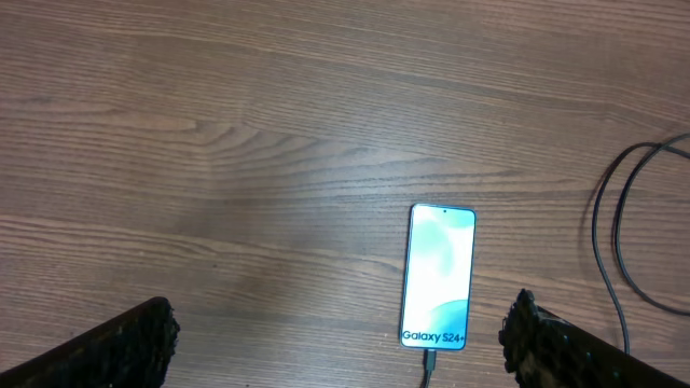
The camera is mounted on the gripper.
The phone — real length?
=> 15.7 cm
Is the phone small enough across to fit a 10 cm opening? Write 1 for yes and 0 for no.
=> 1
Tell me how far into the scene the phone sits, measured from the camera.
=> 38.6 cm
